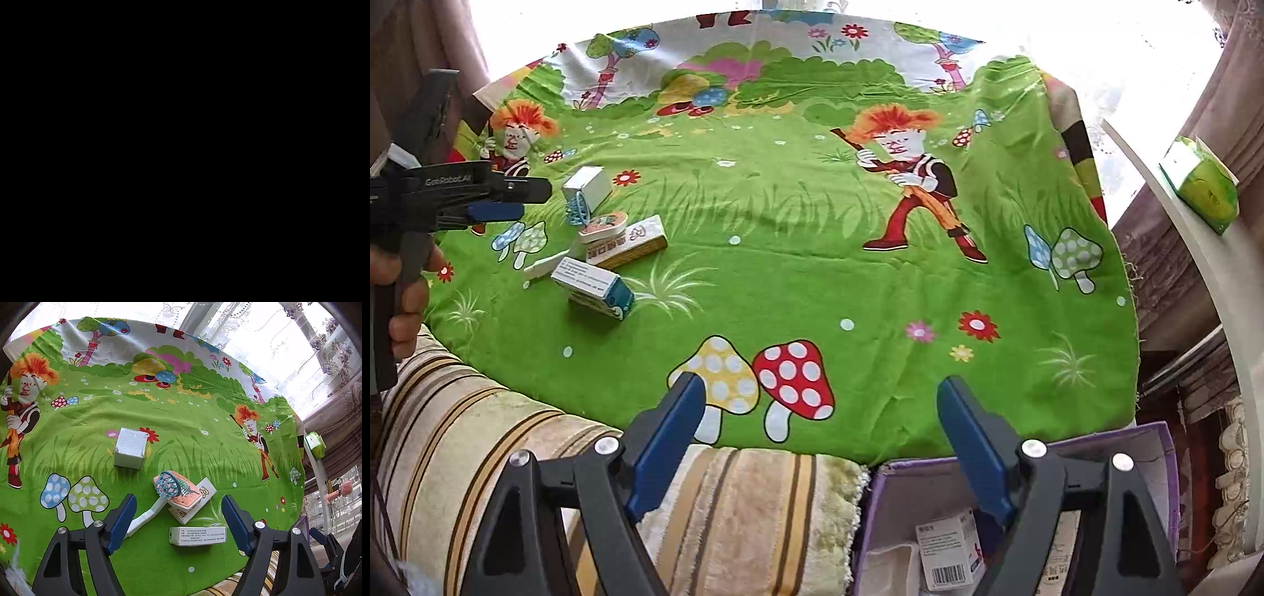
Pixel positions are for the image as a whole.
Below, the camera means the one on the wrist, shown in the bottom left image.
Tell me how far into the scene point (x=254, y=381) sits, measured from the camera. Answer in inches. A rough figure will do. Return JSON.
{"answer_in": 18}
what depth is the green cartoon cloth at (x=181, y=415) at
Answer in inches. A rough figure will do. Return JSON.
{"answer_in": 11}
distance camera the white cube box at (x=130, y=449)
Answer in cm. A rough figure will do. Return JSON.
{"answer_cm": 17}
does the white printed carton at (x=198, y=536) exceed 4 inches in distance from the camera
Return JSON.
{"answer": true}
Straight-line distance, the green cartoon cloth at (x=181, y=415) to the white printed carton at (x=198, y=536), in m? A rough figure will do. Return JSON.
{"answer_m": 0.24}
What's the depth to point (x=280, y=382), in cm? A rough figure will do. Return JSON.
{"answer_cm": 48}
